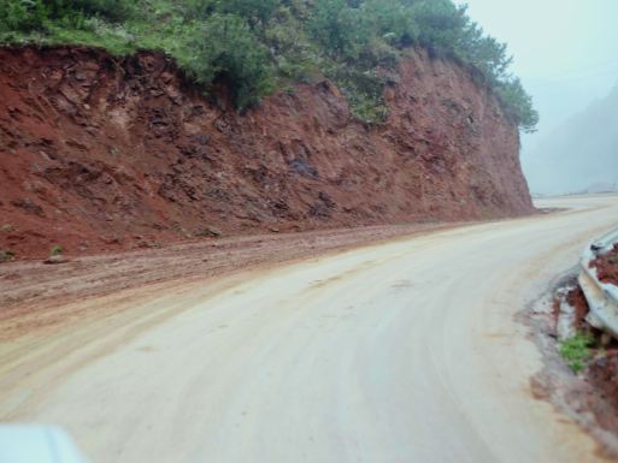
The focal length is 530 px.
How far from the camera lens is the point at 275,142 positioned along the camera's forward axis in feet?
59.6

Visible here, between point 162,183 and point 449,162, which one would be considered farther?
point 449,162

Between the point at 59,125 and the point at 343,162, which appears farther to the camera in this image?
the point at 343,162

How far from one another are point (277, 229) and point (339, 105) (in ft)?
25.1

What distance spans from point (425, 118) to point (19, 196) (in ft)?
61.4

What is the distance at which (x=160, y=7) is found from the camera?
59.5 feet

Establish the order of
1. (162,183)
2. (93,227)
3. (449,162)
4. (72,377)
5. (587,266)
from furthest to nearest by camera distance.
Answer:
(449,162) > (162,183) > (93,227) > (587,266) > (72,377)

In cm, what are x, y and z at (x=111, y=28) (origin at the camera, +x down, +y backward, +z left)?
(-608, -1551, 589)

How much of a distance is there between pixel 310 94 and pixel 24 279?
14.3 meters

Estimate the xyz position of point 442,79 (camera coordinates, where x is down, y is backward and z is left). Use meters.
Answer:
(-7.69, -27.64, -6.73)

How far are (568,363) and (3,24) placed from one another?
47.1 feet

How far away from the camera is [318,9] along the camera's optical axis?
2258cm

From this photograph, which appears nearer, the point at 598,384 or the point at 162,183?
the point at 598,384

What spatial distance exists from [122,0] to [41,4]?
286cm

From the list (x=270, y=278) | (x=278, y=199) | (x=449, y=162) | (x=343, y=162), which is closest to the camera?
(x=270, y=278)

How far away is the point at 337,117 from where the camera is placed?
2111 centimetres

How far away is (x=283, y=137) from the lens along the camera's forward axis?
1849 cm

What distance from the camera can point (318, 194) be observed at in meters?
18.4

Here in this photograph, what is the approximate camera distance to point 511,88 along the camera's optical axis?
35.3 meters

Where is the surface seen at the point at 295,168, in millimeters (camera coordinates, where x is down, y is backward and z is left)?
(-2159, -18410, 471)

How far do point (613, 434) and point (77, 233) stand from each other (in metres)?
10.5

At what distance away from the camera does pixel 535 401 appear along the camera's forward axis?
436 cm

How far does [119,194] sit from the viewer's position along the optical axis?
43.0ft
